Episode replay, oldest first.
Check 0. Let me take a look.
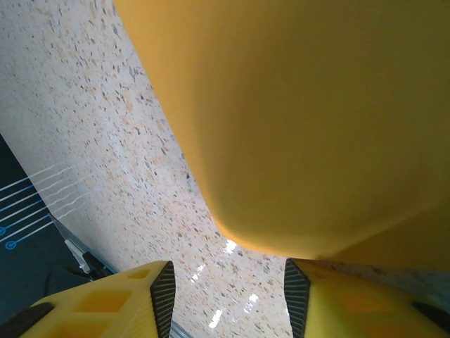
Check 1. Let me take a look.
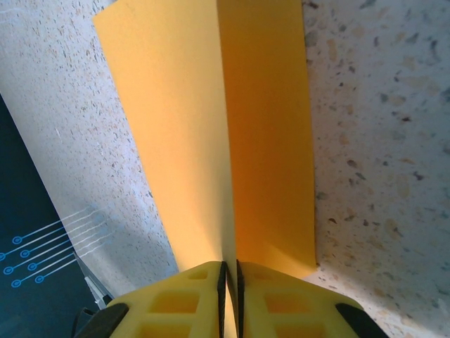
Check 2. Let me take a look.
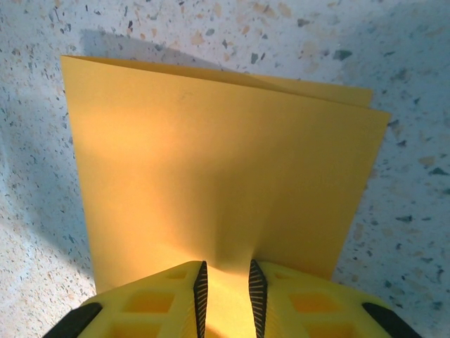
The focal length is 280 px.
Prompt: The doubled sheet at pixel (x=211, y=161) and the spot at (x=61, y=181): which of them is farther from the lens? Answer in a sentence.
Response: It's the spot at (x=61, y=181).

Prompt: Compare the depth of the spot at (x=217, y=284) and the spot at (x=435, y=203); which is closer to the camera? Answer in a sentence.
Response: That's the spot at (x=435, y=203).

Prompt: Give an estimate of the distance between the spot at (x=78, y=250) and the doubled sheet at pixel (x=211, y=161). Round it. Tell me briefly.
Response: Somewhere around 11 cm.

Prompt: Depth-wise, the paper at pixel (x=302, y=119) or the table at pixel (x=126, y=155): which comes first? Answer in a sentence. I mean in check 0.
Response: That would be the paper.

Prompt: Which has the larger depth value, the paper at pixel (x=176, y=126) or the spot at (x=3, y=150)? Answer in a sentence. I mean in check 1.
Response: The more distant is the spot at (x=3, y=150).

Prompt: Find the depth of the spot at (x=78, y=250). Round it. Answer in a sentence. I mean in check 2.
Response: The depth is 15 cm.

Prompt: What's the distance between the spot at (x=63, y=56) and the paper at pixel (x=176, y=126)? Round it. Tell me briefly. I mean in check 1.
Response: Roughly 14 cm in a straight line.

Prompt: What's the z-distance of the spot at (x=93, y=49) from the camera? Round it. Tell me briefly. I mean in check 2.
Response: Around 10 cm.

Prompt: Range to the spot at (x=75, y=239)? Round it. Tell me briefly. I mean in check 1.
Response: About 56 cm.

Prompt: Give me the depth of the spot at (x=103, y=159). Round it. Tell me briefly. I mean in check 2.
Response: Roughly 11 cm from the viewpoint.

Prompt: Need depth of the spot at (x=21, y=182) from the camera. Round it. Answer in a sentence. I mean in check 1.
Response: The depth is 58 cm.

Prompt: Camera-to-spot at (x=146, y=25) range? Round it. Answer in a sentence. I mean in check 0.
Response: It's 8 cm away.

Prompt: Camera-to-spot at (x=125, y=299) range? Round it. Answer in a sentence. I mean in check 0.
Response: It's about 7 cm away.

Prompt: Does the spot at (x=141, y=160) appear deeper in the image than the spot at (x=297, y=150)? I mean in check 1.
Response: yes

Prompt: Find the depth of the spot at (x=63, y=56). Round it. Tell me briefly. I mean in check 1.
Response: Around 20 cm.

